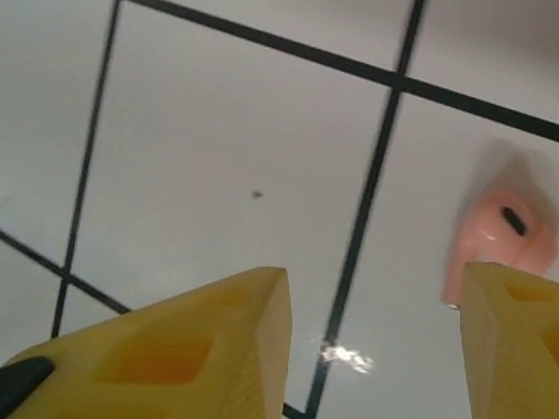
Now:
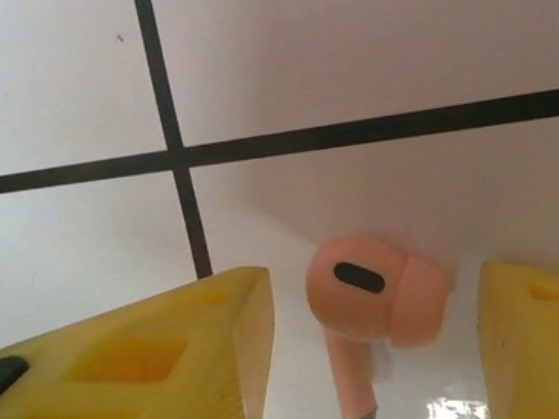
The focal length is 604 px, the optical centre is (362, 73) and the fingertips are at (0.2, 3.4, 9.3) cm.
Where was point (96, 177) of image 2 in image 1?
[322, 62]
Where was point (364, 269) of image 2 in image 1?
[519, 219]
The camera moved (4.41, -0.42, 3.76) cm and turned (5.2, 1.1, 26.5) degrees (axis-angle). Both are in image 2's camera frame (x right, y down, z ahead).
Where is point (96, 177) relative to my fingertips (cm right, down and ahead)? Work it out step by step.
Same point in image 1: (322, 62)
Lens distortion: small
With the camera's turn undone = (322, 62) rotated by (-5.2, -1.1, -26.5) degrees = (322, 137)
Shift in x = 322 − 96 = 226 px
Pixels from centre = 322 − 362 = -40 px
Depth = (focal length × move right − pixels from centre × move ahead) / shift = (604 × 4.41 − (-40) × 3.76) / 226 = (2663.64 − (-150.4)) / 226 = 2814.04 / 226 = 12.5 cm
Right of the camera = (x − centre x) × depth / focal length = (96 − 362) × 12.5 / 604 = -5.5 cm
Down from the camera = (y − centre y) × depth / focal length = (177 − 73) × 12.5 / 604 = 2.2 cm
Offset = (right, down, depth) − fingertips = (-5.5, 2.2, 12.5) − (0.2, 3.4, 9.3) = (-5.7, -1.2, 3.2) cm
Is that point where the fingertips would close? no
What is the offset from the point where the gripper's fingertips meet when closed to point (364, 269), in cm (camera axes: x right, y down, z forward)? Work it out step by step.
Same point in image 1: (519, 219)
Lens distortion: small
With the camera's turn undone = (519, 219) rotated by (-5.2, -1.1, -26.5) degrees = (572, 190)
Shift in x = 572 − 364 = 208 px
Pixels from centre = 572 − 362 = 210 px
Depth = (focal length × move right − pixels from centre × move ahead) / shift = (604 × 4.41 − 210 × 3.76) / 208 = (2663.64 − 789.6) / 208 = 1874.04 / 208 = 9.0 cm
Right of the camera = (x − centre x) × depth / focal length = (364 − 362) × 9.0 / 604 = 0.0 cm
Down from the camera = (y − centre y) × depth / focal length = (269 − 73) × 9.0 / 604 = 2.9 cm
Offset = (right, down, depth) − fingertips = (0.0, 2.9, 9.0) − (0.2, 3.4, 9.3) = (-0.2, -0.5, -0.3) cm
Is that point where the fingertips would close? yes
